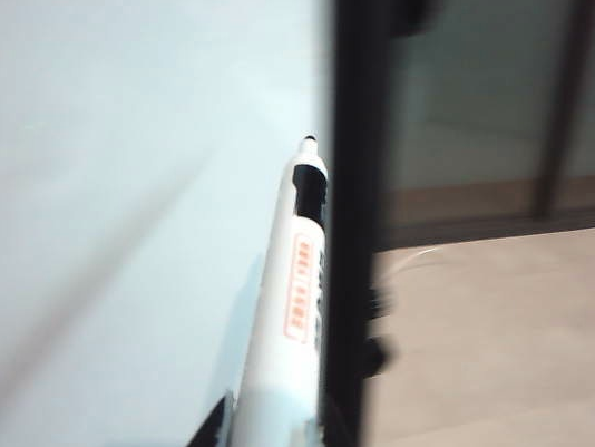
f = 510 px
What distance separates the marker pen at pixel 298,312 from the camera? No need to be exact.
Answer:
Somewhere near 0.11 meters.
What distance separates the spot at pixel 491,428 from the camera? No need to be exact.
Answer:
Somewhere near 1.40 meters.
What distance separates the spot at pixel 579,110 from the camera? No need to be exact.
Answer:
Somewhere near 2.09 meters.
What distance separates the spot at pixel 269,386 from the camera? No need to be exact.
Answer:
Somewhere near 0.10 meters.
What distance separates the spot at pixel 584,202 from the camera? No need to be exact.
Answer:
Somewhere near 2.35 meters.
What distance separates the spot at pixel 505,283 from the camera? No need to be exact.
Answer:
Somewhere near 2.06 meters.
